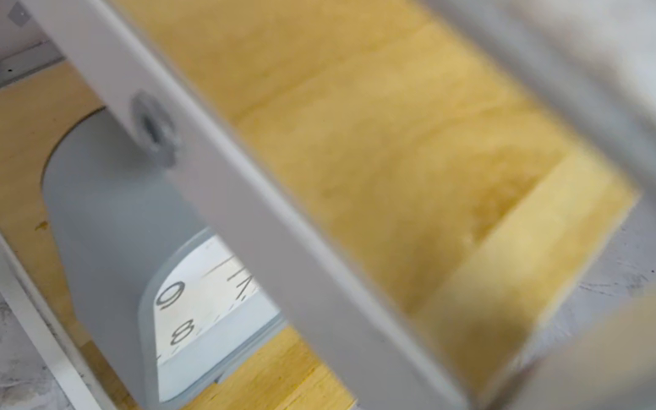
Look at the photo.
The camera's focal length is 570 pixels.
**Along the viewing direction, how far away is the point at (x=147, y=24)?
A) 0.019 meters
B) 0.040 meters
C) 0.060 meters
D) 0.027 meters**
C

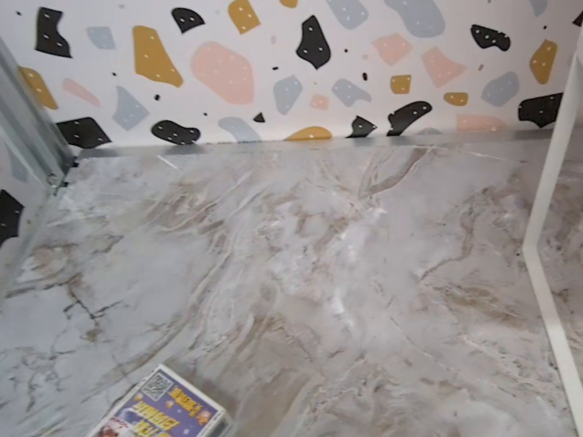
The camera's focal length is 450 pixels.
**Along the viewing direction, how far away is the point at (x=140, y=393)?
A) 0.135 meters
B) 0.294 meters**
B

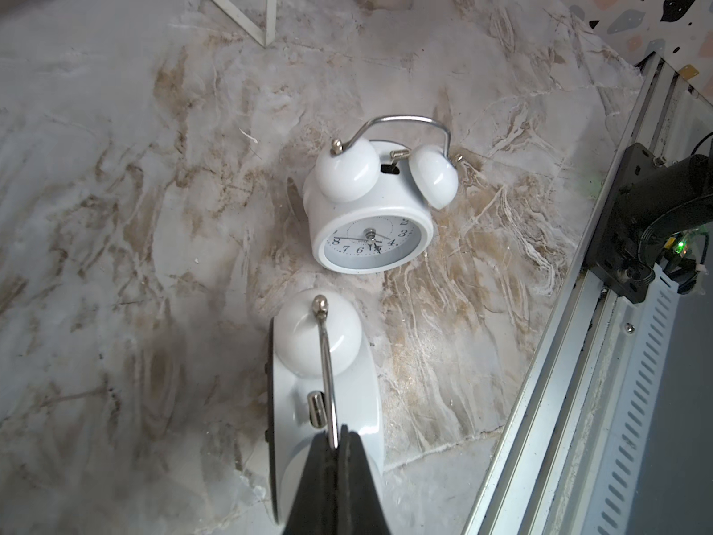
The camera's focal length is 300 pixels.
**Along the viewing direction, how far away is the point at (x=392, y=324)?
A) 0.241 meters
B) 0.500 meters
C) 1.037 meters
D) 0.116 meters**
A

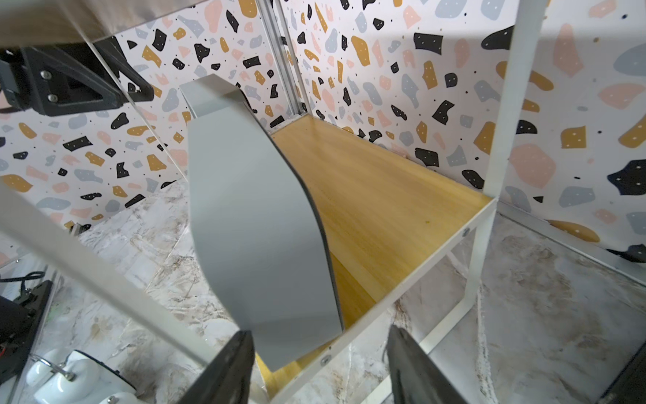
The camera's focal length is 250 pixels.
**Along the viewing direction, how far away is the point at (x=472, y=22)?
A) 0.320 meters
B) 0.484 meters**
A

